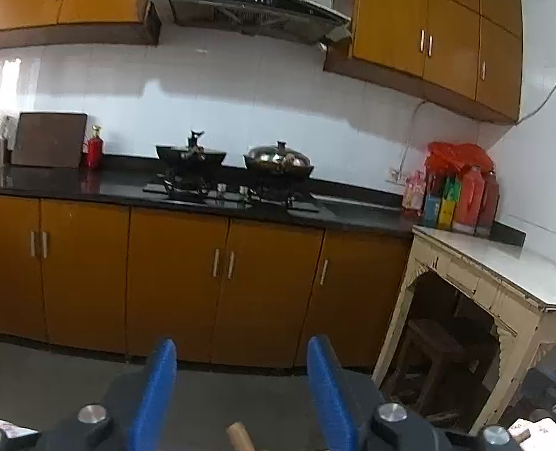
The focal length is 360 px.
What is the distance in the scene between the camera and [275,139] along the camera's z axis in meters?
1.887

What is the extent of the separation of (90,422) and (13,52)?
7.428ft

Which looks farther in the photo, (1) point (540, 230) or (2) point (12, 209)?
(1) point (540, 230)

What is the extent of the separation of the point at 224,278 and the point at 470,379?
1.356m

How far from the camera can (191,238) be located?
1.351m

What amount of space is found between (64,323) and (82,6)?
141.1cm

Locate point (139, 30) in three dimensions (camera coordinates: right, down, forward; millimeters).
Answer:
(-602, -905, 1393)

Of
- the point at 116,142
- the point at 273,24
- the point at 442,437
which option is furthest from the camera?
the point at 116,142

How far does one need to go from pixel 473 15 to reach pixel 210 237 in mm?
1825

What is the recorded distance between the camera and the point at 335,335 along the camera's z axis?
1.588 m

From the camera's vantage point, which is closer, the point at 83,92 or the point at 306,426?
the point at 306,426

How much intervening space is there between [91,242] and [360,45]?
1.429 m

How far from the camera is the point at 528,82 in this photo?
1.637m

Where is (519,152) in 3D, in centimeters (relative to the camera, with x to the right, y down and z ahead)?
(141.2, -45.4, 174.5)

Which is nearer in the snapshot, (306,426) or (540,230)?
(306,426)

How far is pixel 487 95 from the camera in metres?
1.666

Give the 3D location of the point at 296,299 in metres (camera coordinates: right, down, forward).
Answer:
(0.081, 0.309, 1.501)

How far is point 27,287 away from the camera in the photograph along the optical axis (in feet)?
4.119

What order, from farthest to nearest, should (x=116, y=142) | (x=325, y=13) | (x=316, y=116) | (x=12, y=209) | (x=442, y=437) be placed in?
(x=316, y=116)
(x=116, y=142)
(x=325, y=13)
(x=12, y=209)
(x=442, y=437)

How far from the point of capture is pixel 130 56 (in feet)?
5.391

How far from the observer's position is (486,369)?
1.711 metres

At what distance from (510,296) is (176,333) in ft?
4.143

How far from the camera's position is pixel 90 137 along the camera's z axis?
1.681m
